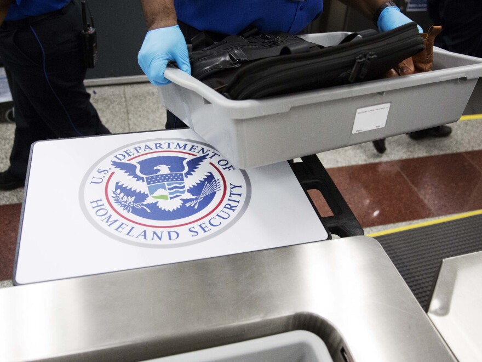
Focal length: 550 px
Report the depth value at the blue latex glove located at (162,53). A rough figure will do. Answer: ~909 mm
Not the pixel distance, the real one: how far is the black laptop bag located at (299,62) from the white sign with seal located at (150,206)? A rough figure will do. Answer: ~302 mm
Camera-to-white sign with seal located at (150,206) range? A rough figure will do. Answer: ~825 mm
